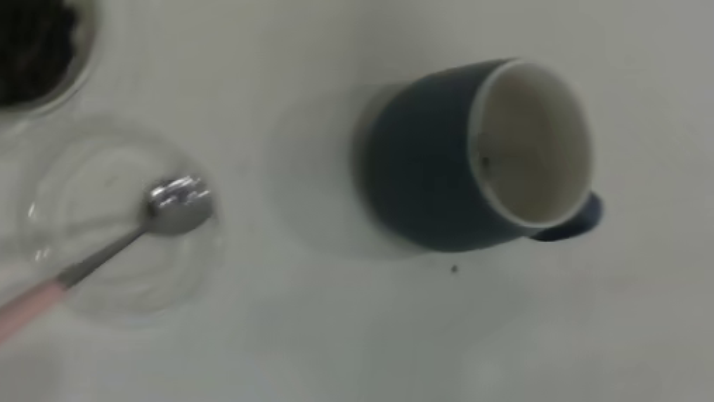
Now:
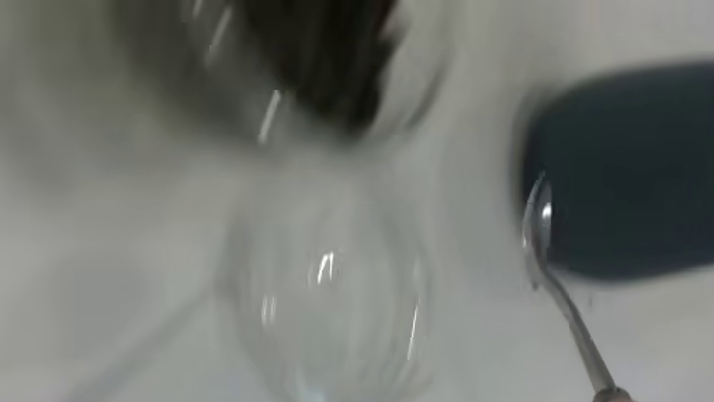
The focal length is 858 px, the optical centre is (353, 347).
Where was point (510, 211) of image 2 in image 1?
[354, 182]
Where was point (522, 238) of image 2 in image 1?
[365, 206]
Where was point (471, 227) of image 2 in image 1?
[302, 191]
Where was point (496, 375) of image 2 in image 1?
[321, 317]
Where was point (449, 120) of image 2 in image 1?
[284, 102]
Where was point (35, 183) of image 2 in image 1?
out of view
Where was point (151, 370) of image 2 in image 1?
out of view
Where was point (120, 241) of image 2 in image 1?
out of view
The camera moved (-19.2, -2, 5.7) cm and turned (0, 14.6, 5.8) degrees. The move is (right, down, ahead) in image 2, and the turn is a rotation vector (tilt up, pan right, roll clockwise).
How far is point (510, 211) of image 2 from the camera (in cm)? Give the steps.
Same point in image 1: (354, 182)
Lens distortion: small
Without the rotation = (354, 182) rotated by (0, -14.6, -5.8) degrees = (113, 188)
Parallax in x = 113 - 510 = -397 px
Pixels from centre = 113 - 353 = -240 px
Depth = (focal length · move right - pixels from centre · move ahead) / parallax = (858 · (-19.2) - (-240) · 5.7) / (-397) = (-16473.6 - (-1368)) / (-397) = -15105.6 / (-397) = 38.0 cm
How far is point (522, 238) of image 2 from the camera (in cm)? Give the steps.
Same point in image 1: (365, 206)
Lens distortion: small
Without the rotation = (365, 206) rotated by (0, -14.6, -5.8) degrees = (128, 212)
Parallax in x = 128 - 522 = -394 px
Pixels from centre = 128 - 353 = -225 px
Depth = (focal length · move right - pixels from centre · move ahead) / parallax = (858 · (-19.2) - (-225) · 5.7) / (-394) = (-16473.6 - (-1282.5)) / (-394) = -15191.1 / (-394) = 38.6 cm
